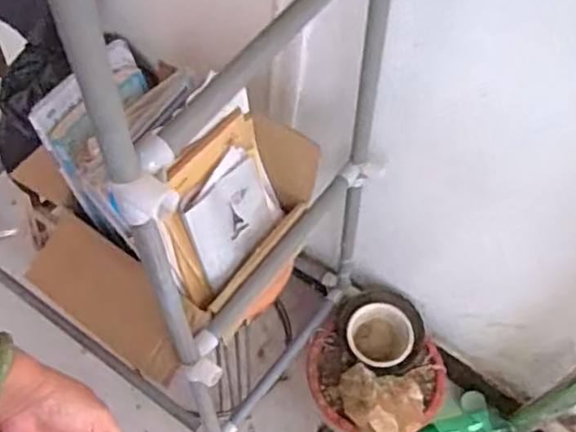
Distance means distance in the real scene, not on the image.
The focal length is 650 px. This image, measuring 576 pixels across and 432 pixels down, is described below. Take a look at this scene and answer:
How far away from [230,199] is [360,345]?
48.6 cm

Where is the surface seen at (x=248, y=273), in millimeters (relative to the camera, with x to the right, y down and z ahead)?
(-57, 81, 902)

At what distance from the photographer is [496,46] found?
35.05 inches

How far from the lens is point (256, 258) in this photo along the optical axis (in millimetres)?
909

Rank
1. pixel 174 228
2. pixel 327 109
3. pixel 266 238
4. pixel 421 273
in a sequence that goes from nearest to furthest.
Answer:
1. pixel 174 228
2. pixel 266 238
3. pixel 327 109
4. pixel 421 273

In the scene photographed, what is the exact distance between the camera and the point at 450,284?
1.192 metres

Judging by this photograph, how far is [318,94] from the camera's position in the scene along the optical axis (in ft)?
3.560

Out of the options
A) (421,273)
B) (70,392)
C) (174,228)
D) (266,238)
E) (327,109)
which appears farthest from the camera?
(421,273)

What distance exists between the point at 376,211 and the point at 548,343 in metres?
0.366

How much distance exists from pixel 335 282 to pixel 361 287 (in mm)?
51

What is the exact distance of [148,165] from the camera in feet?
1.691

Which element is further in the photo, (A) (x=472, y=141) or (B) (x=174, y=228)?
(A) (x=472, y=141)

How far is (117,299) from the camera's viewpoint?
107.8 cm

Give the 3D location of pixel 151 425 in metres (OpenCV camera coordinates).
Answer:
(-0.275, 0.420, 1.258)

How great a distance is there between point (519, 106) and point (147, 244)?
58.3 cm

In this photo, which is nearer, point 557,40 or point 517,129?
point 557,40

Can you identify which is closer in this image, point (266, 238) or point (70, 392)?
point (70, 392)

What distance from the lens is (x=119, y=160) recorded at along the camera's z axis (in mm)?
495

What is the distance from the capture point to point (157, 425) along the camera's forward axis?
125.1cm

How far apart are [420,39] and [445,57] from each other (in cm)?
4.2

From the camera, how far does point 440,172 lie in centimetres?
105.5

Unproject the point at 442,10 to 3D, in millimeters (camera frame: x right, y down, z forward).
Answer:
(192, -256, 874)

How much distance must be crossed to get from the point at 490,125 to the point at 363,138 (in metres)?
0.179
